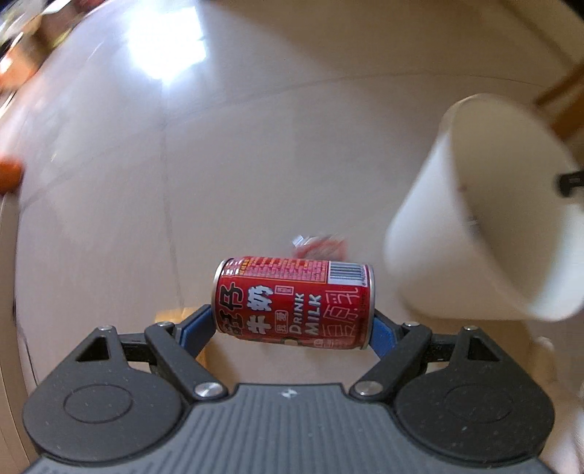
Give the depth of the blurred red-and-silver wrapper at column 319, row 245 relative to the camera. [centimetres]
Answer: Around 45.3cm.
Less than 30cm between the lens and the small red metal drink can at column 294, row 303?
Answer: yes
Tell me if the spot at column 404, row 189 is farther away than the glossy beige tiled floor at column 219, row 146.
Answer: no
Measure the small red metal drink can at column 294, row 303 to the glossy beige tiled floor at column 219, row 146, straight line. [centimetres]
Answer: Just about 50.7cm.
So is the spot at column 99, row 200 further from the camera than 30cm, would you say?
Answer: yes
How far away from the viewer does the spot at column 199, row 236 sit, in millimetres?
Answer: 479mm, roughly.
